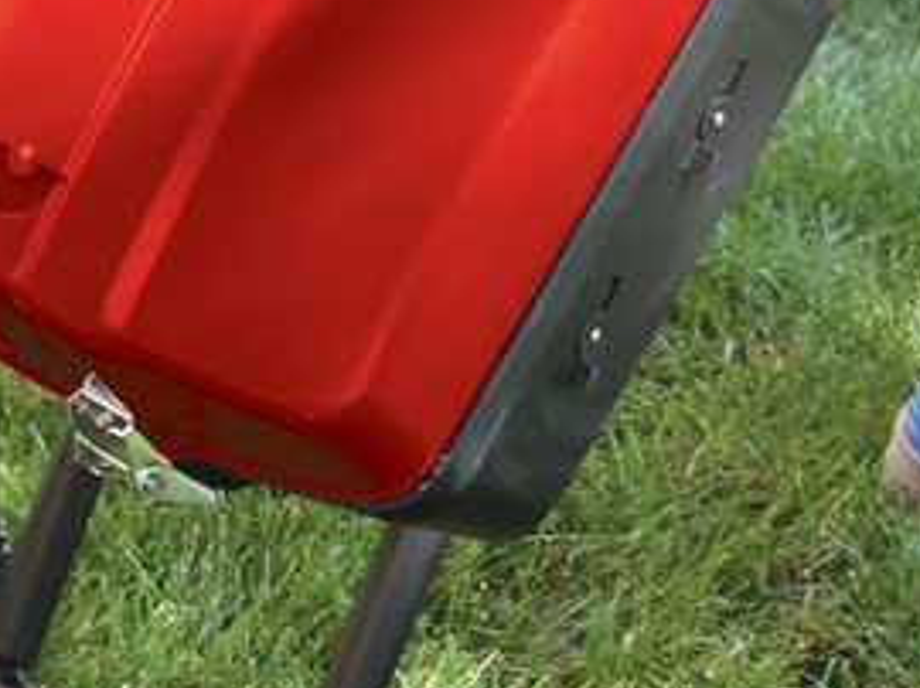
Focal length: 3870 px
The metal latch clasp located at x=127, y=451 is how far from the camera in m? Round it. The distance from the camera to the metal latch clasp located at x=127, y=451 is 1.7 metres.
